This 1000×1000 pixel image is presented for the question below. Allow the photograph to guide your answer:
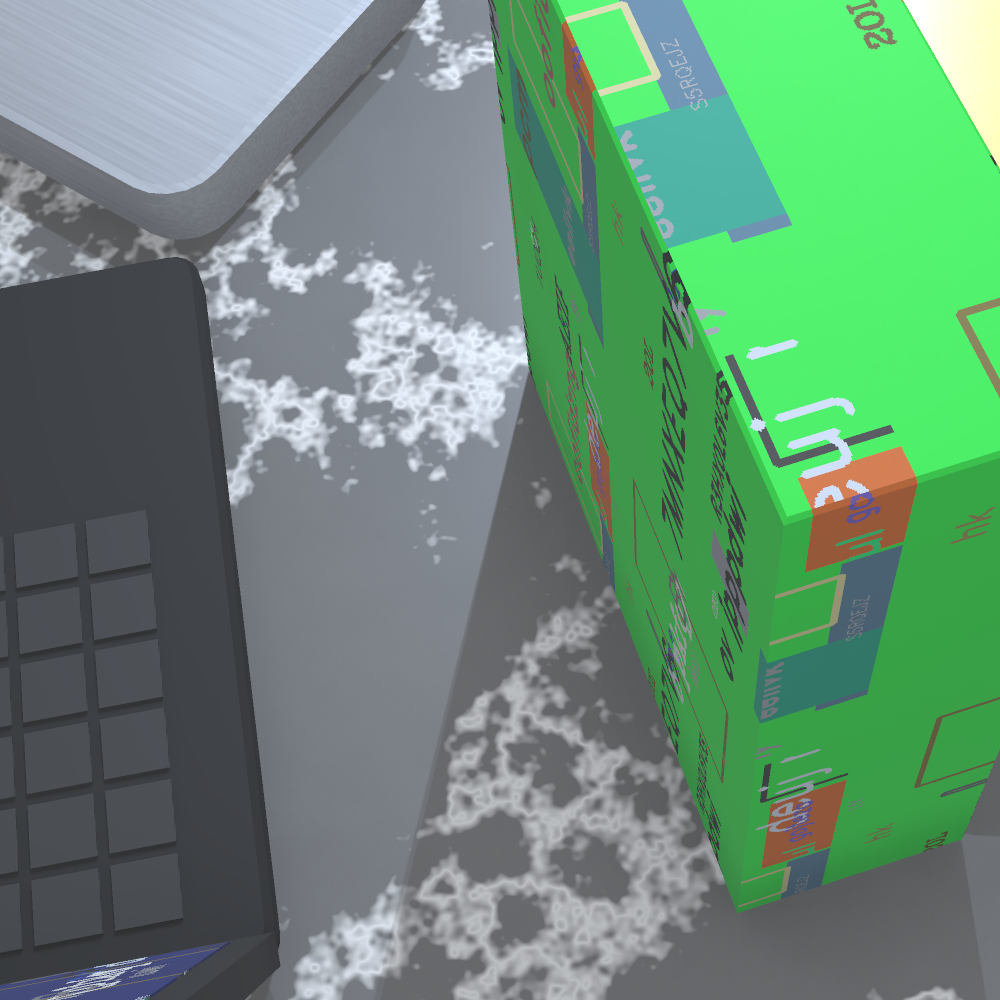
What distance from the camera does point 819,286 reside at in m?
0.297

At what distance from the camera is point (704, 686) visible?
0.393m

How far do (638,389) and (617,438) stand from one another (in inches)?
1.74

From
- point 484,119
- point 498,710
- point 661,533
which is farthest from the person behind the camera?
point 484,119

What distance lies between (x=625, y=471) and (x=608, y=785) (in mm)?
93

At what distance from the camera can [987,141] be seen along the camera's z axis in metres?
0.413

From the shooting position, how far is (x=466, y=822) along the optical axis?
462 millimetres

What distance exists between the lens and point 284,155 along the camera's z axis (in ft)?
1.858

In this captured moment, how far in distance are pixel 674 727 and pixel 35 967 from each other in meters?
0.160

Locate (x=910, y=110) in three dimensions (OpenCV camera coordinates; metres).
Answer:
(0.068, -0.064, 0.313)

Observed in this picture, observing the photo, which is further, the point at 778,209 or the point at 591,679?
the point at 591,679

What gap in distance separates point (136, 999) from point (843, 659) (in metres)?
0.137

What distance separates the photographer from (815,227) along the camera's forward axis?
0.993 feet

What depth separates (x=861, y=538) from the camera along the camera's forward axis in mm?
290

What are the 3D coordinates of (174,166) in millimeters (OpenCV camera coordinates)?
(-97, -99, 565)

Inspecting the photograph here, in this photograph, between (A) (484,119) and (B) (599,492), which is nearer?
(B) (599,492)

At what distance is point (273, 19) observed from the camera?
59.1 centimetres

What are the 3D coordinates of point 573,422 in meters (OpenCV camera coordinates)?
(0.018, -0.019, 0.467)

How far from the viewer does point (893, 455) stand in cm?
28.1

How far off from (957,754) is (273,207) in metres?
0.269

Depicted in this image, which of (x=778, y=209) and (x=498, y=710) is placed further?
(x=498, y=710)

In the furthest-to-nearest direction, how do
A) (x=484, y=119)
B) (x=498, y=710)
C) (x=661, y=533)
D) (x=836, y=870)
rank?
1. (x=484, y=119)
2. (x=498, y=710)
3. (x=836, y=870)
4. (x=661, y=533)

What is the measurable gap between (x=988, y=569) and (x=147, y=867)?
0.225 meters
